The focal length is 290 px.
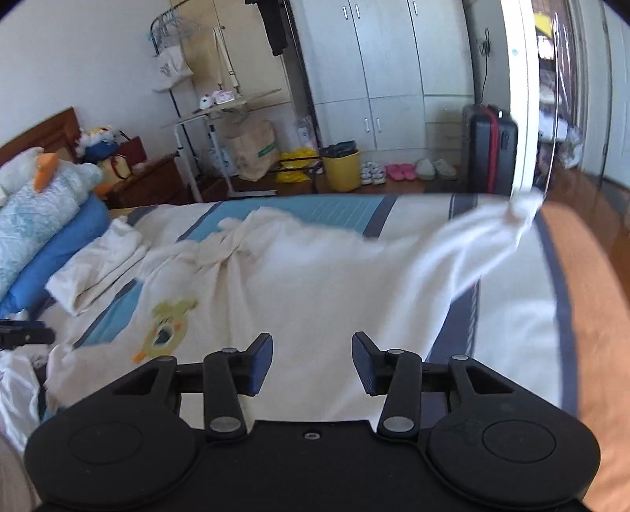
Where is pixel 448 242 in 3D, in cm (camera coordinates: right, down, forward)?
(22.2, -5.5, 43.7)

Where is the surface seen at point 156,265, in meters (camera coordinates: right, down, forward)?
(-0.333, -0.023, 0.574)

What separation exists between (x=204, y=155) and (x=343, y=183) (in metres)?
0.987

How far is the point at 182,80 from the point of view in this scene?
1.489m

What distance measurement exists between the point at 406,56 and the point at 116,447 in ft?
6.350

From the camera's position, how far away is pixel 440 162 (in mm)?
1595

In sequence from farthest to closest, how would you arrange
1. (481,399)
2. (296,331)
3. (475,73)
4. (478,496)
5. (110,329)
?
(475,73)
(110,329)
(296,331)
(481,399)
(478,496)

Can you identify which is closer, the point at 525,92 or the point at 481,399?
the point at 481,399

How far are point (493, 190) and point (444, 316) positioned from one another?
0.975 m

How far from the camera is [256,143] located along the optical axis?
161.4 centimetres

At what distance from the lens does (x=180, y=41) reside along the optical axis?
1385 mm

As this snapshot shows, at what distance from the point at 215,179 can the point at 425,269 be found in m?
1.770

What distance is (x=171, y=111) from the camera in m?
1.671

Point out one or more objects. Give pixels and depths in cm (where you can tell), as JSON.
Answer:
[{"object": "yellow bin", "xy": [343, 169], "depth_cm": 156.8}, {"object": "bed", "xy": [512, 323], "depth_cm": 31.9}, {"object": "cream garment", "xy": [299, 284], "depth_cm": 45.8}, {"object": "blue pillow", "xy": [51, 252]}, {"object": "dark suitcase", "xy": [490, 150], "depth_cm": 91.8}, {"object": "folded white cloth", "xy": [99, 268], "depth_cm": 61.5}]

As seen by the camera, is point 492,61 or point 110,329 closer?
point 110,329

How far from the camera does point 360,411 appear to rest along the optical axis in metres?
0.288

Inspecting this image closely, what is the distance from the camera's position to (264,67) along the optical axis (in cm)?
159.4

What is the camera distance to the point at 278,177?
6.214 feet
